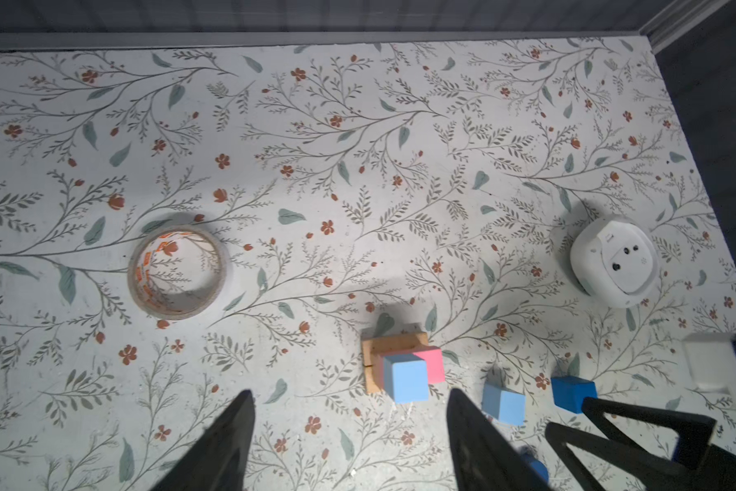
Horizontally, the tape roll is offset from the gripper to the left.
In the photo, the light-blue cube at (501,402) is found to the right of the gripper.
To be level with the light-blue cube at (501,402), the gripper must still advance 13.3 centimetres.
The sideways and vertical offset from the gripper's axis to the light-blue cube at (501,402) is 16.5 centimetres to the right and 18.5 centimetres down.
